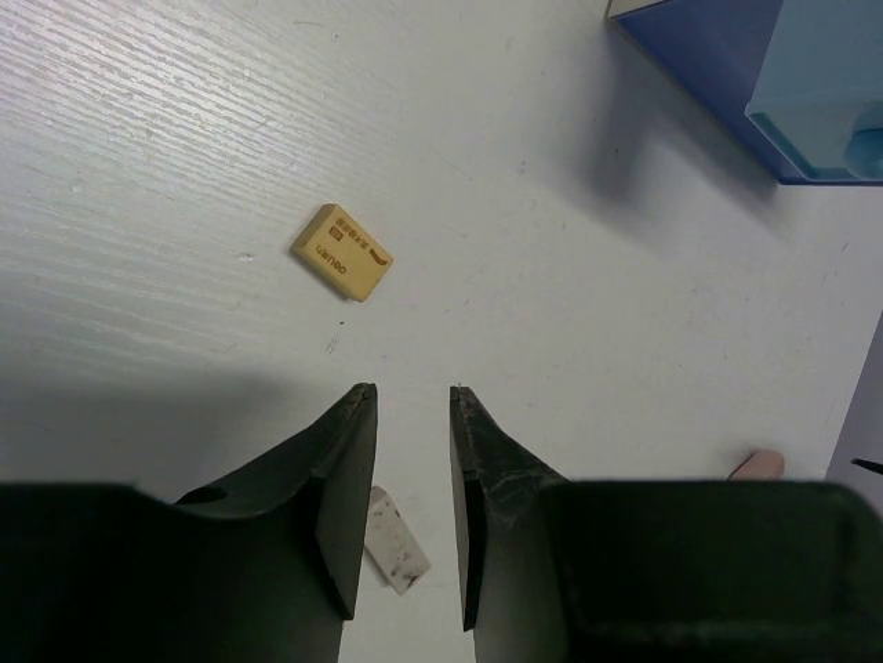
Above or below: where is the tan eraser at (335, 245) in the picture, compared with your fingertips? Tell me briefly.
The tan eraser at (335, 245) appears above the fingertips in the picture.
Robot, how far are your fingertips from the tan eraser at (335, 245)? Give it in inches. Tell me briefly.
3.0in in a straight line.
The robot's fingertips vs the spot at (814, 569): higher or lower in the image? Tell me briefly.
The robot's fingertips are higher in the image.
